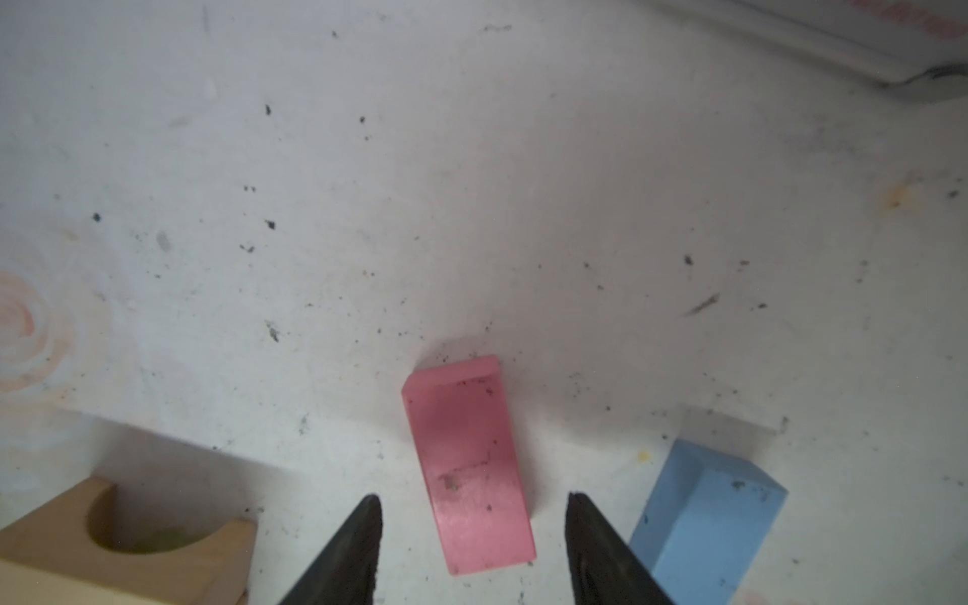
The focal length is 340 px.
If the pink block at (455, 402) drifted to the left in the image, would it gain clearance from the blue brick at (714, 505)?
Yes.

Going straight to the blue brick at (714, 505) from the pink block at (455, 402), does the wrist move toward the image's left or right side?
Right.

